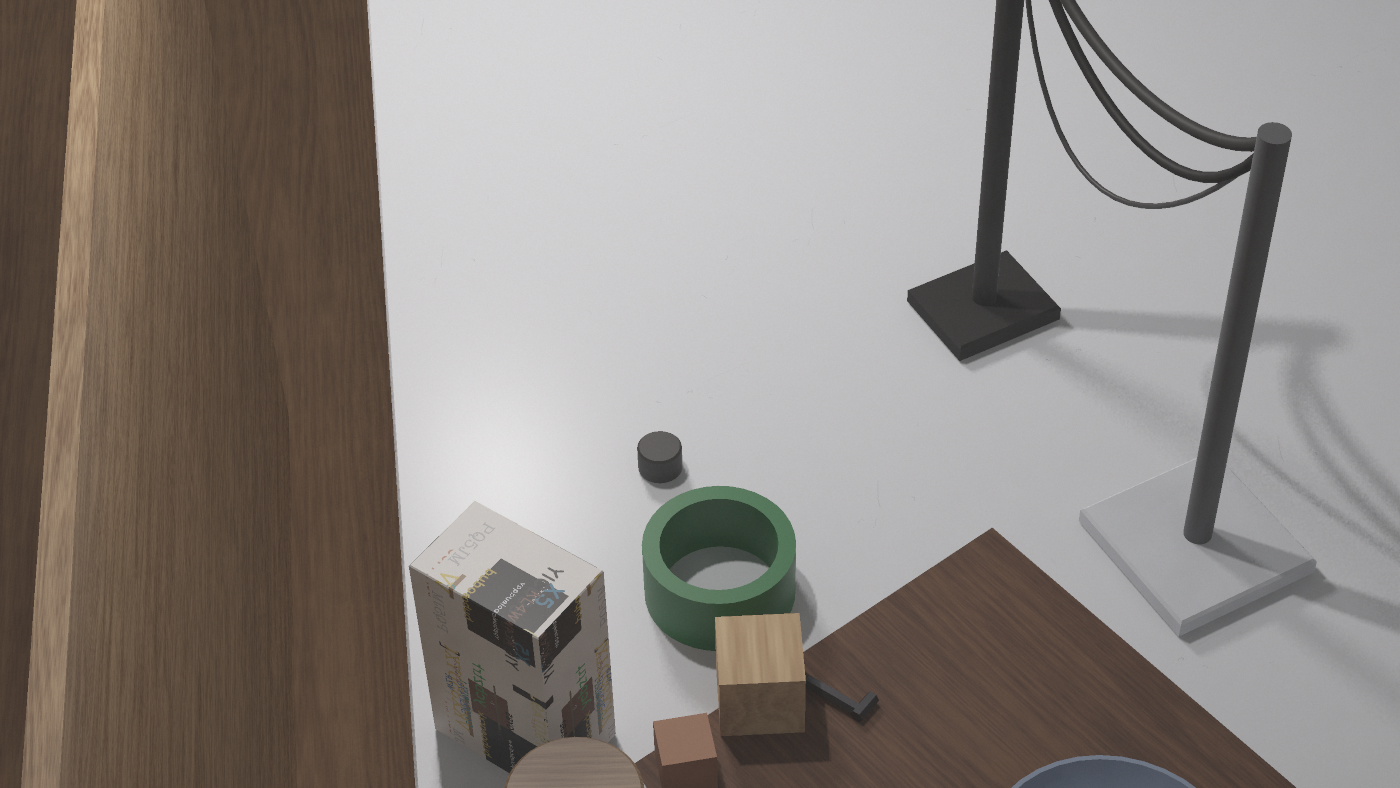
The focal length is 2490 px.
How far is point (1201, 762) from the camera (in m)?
1.520
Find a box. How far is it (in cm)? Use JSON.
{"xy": [512, 638], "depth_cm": 141.2}
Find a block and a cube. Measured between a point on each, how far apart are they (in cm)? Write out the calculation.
Block: at (760, 674), depth ≈ 150.8 cm
Cube: at (685, 752), depth ≈ 149.2 cm
Offset across the image ≈ 6.4 cm
Depth offset = 150.8 − 149.2 = 1.6 cm
Distance = √(offset across the image² + depth offset²) = √(6.4² + 1.6²) = 6.6 cm
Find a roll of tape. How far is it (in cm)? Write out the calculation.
Pixel: (716, 528)
Opposite edges: (643, 568), (795, 568)
Apparent span = 795 − 643 = 152 px
Real span ≈ 9.6 cm
Depth = focal length × real span / apparent span = 2490 × 9.6 / 152 = 157.3 cm
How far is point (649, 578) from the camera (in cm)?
157.8
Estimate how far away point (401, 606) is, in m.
2.661
